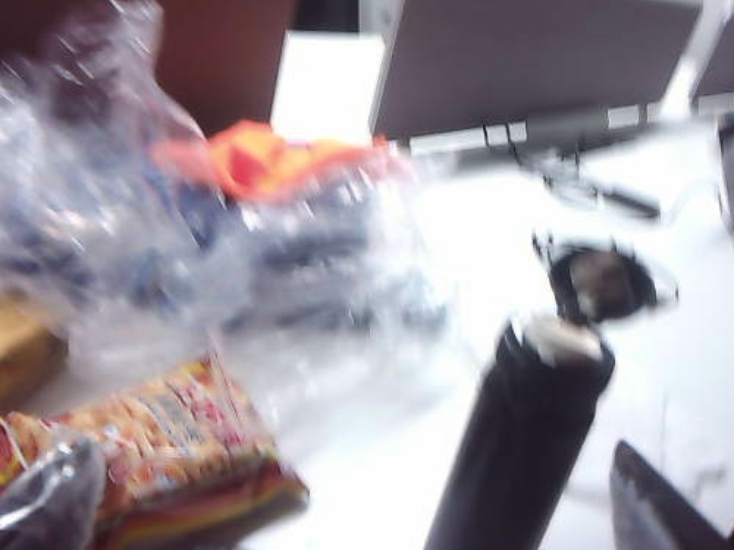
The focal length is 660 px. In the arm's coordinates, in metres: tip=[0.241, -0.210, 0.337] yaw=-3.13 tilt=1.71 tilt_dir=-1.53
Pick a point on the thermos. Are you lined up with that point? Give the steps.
Thermos: at (516, 448)
Where the gripper would land if it went straight down: below the image
Error right in the image ≈ 0.088 m
Error up in the image ≈ 0.202 m
Image right, in the arm's axes = (cos(yaw), sin(yaw)) = (cos(-3.13), sin(-3.13)) = (-1.000, -0.012)
Image up, in the arm's axes = (-sin(yaw), cos(yaw)) = (0.012, -1.000)
Move = error right · image right + error up · image up = 0.088 · (-1.000, -0.012) + 0.202 · (0.012, -1.000) = (-0.086, -0.203) m
Goal = tip + move = (0.241, -0.210) + (-0.086, -0.203) = (0.155, -0.413) m
Length of the move = √((-0.086)² + (-0.203)²) = 0.220 m
Lined up (within 0.02 m)? 0.220 ≥ 0.02, so no
